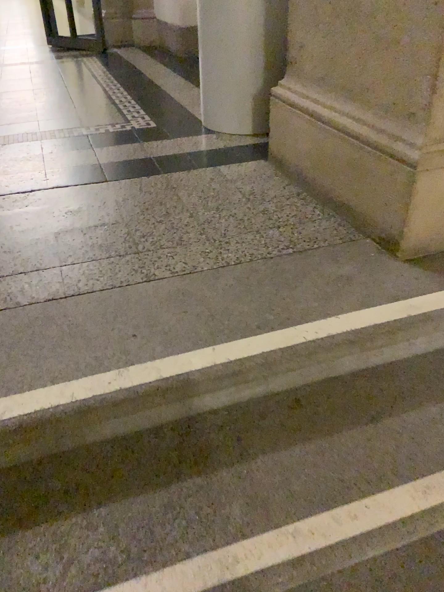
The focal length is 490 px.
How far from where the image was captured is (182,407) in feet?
3.33

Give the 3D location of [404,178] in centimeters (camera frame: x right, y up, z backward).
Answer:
(43, 26, -115)

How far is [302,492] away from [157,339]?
0.40 meters

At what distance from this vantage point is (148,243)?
137 centimetres

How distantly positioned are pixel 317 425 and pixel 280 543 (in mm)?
269

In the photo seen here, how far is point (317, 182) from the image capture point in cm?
156

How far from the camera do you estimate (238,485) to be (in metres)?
0.90

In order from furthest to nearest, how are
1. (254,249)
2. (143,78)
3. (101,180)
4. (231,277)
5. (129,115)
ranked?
(143,78), (129,115), (101,180), (254,249), (231,277)

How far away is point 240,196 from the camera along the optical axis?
1630 mm

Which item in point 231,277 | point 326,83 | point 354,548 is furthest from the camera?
point 326,83

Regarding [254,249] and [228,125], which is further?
[228,125]

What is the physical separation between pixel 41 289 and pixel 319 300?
2.17ft

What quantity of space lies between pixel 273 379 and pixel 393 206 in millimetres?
528

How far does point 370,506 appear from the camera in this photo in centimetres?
85

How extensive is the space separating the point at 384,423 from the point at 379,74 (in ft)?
2.76

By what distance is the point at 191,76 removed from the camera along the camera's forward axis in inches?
146

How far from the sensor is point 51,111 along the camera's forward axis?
2.76 metres

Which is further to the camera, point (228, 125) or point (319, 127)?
point (228, 125)

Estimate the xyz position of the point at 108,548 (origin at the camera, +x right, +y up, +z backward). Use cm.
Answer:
(-18, -42, -81)

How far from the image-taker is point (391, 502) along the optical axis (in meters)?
0.86

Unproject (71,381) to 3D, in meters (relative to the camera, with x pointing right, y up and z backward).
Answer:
(-0.28, -0.17, -0.92)

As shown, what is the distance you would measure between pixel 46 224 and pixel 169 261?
0.47m

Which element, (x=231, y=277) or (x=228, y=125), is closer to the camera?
(x=231, y=277)
